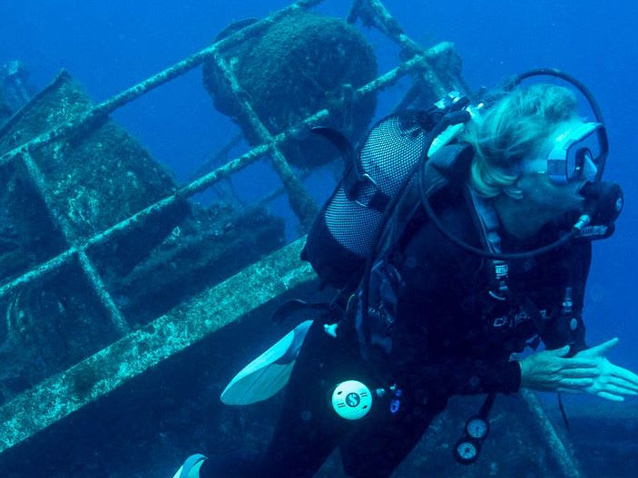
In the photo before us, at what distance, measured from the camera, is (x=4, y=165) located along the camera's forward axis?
21.4ft

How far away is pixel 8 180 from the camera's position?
7.08 m

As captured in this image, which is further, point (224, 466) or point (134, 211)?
point (134, 211)

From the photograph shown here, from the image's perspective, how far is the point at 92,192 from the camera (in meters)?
6.88

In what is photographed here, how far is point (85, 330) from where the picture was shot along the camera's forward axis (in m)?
6.59

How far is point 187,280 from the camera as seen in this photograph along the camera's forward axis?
23.4 feet

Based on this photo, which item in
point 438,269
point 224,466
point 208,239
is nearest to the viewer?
point 438,269

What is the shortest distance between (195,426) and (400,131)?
11.0 feet

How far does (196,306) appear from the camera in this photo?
6157 mm

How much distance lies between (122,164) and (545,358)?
4098 millimetres

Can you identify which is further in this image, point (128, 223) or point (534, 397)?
point (534, 397)

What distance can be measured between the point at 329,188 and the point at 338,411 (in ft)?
35.9

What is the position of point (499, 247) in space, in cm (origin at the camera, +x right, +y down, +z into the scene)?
(63, 4, 357)

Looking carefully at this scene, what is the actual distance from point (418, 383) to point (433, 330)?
24cm

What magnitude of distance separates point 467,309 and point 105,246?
12.5ft

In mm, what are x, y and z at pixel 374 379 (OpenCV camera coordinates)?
(207, 577, 3807)

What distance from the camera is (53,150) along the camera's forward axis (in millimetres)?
7081

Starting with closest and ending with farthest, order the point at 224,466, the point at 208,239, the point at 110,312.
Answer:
the point at 224,466
the point at 110,312
the point at 208,239

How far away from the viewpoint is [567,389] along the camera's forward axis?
4.07m

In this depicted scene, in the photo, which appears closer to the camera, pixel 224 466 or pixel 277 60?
pixel 224 466

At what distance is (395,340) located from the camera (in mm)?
3684

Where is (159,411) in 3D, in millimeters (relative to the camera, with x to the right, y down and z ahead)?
(-1166, 1263, 6496)

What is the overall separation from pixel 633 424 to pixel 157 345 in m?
6.11
